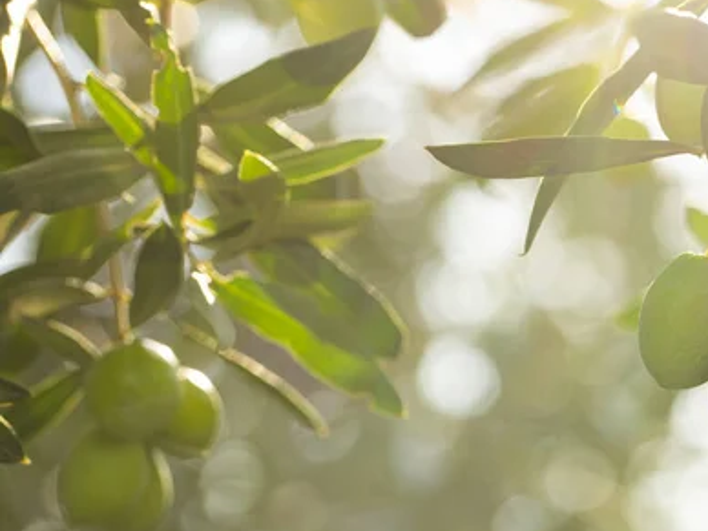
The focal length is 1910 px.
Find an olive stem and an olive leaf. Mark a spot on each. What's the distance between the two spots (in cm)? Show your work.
Olive stem: at (79, 117), depth: about 42.4 cm
Olive leaf: at (551, 156), depth: about 32.4 cm
Difference in the image plane: about 10.5 cm
Depth difference = 42.4 - 32.4 = 10.0 cm
Distance = sqrt(difference in the image plane^2 + depth difference^2) = sqrt(10.5^2 + 10.0^2) = 14.5 cm
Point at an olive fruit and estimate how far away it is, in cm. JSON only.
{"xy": [688, 322], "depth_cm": 32.3}
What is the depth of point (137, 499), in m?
0.410
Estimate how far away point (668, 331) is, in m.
0.323
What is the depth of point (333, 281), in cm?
42.8
